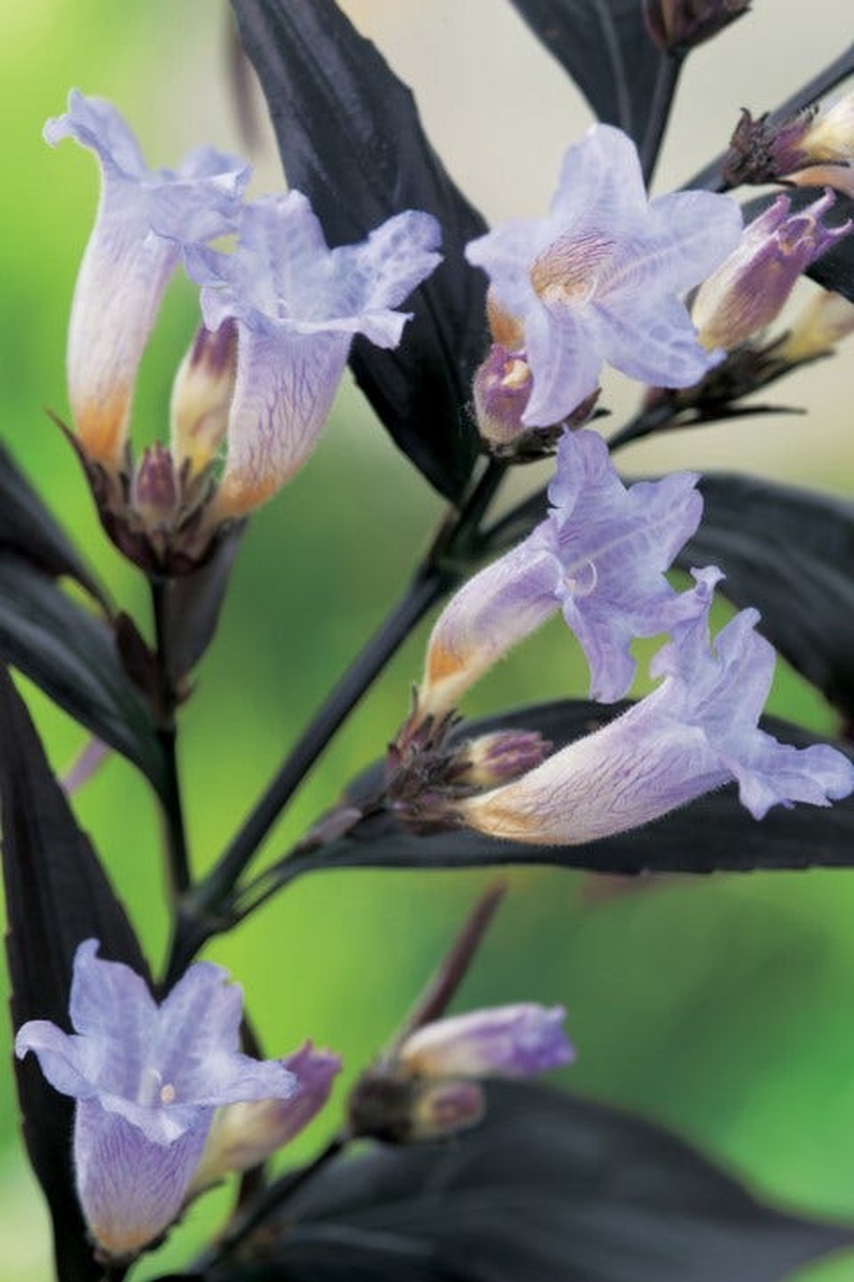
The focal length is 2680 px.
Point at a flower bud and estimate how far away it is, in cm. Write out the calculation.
Pixel: (490, 1044)
Edge pixels: (399, 1055), (564, 1035)
Span in pixels = sqrt((564 - 399)**2 + (1055 - 1035)**2) = 166 px
Physical span ~ 1.7 cm
Depth = focal length * physical span / span in pixels = 2680 * 1.7 / 166 = 27.4 cm
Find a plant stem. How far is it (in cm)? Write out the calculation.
Pixel: (322, 733)
Edge pixels: (201, 907), (436, 569)
Span in pixels = sqrt((436 - 201)**2 + (907 - 569)**2) = 412 px
Physical span ~ 3.8 cm
Depth = focal length * physical span / span in pixels = 2680 * 3.8 / 412 = 24.7 cm
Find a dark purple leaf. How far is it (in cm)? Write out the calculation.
Pixel: (198, 605)
Edge pixels: (173, 674), (233, 525)
Span in pixels = sqrt((233 - 173)**2 + (674 - 525)**2) = 161 px
Physical span ~ 1.5 cm
Depth = focal length * physical span / span in pixels = 2680 * 1.5 / 161 = 25.0 cm
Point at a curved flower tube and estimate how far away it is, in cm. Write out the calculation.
Pixel: (130, 260)
Edge pixels: (95, 459), (120, 114)
Span in pixels = sqrt((120 - 95)**2 + (459 - 114)**2) = 346 px
Physical span ~ 3.2 cm
Depth = focal length * physical span / span in pixels = 2680 * 3.2 / 346 = 24.8 cm
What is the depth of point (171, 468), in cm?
24.7
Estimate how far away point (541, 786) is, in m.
0.234
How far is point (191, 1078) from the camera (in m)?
0.235
